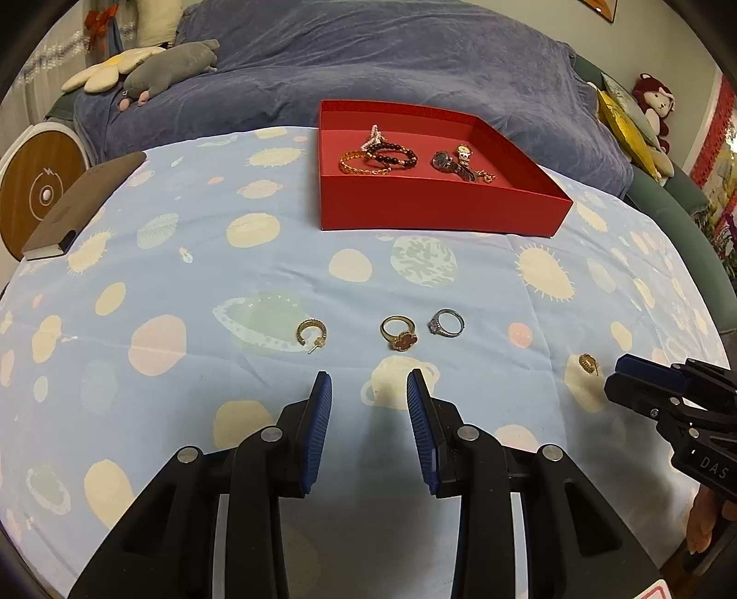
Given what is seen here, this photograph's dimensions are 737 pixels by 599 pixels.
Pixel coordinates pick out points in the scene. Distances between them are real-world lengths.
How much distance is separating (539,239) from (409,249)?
15.0 cm

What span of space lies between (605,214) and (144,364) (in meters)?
0.608

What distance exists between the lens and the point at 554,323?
0.620 ft

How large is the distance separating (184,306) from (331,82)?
77.9 centimetres

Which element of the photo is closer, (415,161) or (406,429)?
(406,429)

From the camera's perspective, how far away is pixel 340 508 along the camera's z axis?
110 millimetres

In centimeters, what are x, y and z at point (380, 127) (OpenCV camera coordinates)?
(1.5, -26.3, 35.3)

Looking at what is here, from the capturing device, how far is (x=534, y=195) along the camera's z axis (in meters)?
0.205

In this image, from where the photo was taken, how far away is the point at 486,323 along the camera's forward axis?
0.182 metres

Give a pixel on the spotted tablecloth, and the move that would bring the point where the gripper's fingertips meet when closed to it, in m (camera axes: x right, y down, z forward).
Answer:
(184, 286), offset (-0.131, -0.051, 0.040)

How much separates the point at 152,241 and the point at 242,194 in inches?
3.82

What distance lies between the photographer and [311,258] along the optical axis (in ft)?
0.646

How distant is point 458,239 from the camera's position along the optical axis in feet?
0.742

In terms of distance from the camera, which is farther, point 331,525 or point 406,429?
point 406,429

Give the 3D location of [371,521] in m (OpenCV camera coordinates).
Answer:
(0.001, 0.100, 0.107)

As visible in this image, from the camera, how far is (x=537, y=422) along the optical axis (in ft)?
0.468

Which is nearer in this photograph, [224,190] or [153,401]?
[153,401]

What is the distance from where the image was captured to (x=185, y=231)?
20.3 cm

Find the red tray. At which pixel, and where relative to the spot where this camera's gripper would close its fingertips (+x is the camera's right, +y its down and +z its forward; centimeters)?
(442,210), offset (5.8, -11.4, 8.2)
